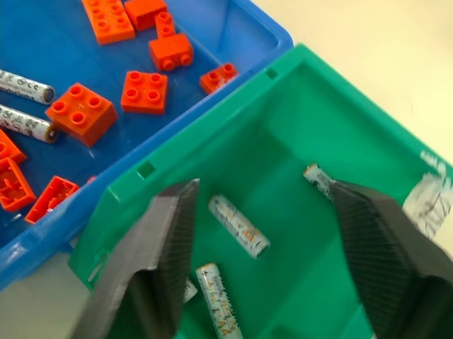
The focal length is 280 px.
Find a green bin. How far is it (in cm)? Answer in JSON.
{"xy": [298, 116], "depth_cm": 19.1}
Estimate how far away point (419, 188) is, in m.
0.137
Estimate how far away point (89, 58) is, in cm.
22.0
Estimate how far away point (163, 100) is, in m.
0.202
